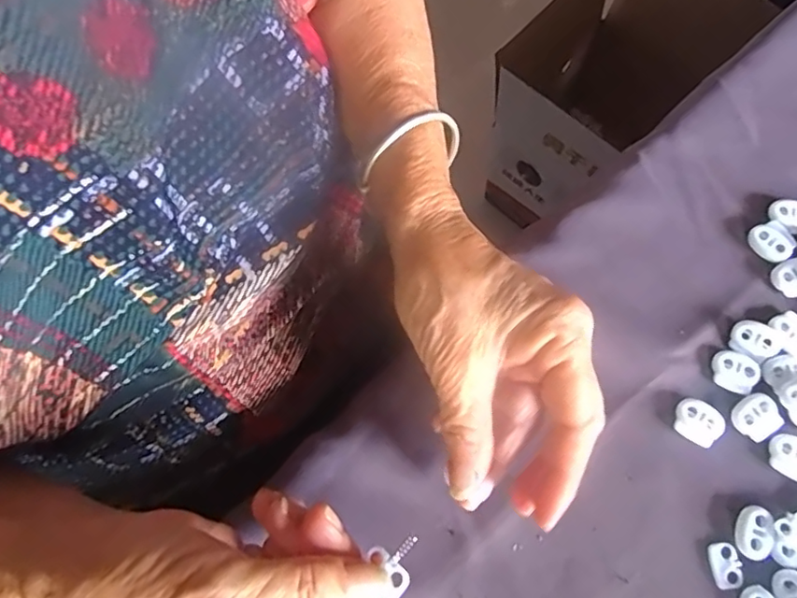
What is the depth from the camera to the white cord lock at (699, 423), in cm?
26.9
